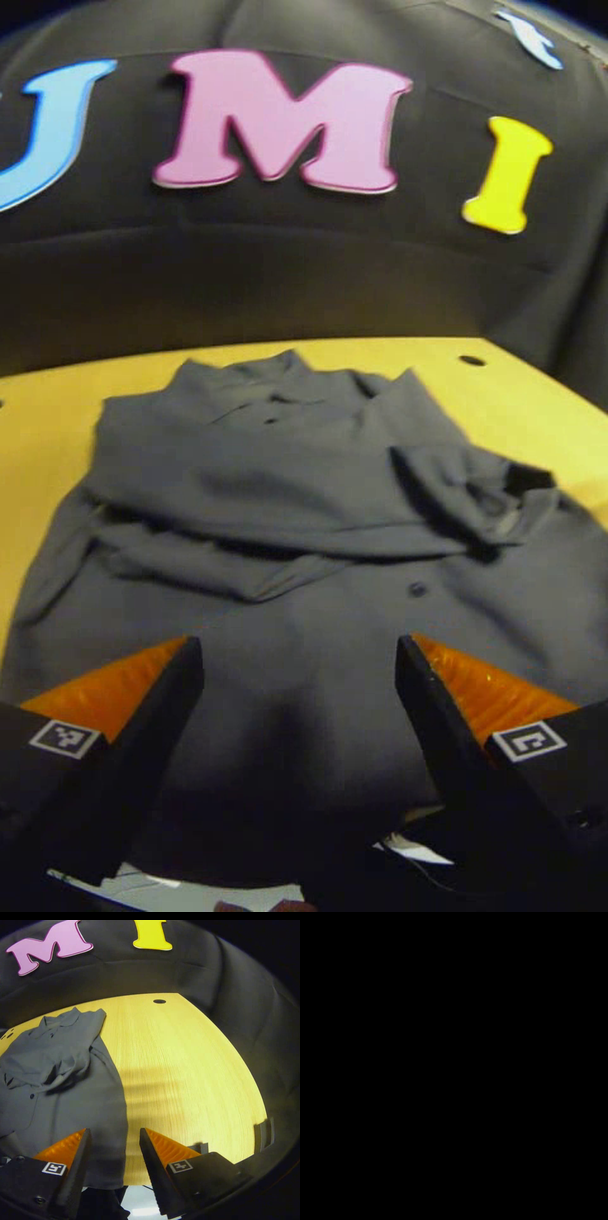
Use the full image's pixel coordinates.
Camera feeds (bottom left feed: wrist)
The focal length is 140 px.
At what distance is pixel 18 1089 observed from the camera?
8.60 inches

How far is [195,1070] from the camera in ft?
0.897

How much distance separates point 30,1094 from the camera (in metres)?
0.213

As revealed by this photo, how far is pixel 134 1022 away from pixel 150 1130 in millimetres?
367

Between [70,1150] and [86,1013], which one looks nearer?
[70,1150]

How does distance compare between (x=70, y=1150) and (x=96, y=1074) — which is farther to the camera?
(x=96, y=1074)

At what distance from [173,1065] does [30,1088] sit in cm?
33.6

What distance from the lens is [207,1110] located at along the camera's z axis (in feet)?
0.710

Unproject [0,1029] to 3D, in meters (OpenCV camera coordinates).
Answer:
(-0.982, -0.350, 0.447)

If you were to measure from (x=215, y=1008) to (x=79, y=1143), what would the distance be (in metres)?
0.778

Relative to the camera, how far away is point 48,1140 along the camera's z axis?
0.155 m

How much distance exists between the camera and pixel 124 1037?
1.146 ft

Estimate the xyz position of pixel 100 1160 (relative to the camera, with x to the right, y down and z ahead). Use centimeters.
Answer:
(-6.2, 15.5, 15.0)

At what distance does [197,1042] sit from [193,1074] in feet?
0.382

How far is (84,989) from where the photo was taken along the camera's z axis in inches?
18.85

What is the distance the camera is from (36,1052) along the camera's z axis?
248mm

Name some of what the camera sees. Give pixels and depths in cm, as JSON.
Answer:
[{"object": "table", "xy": [190, 1078], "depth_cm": 26.0}, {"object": "shirt", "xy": [59, 1086], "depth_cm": 20.8}]

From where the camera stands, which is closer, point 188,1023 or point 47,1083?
point 47,1083
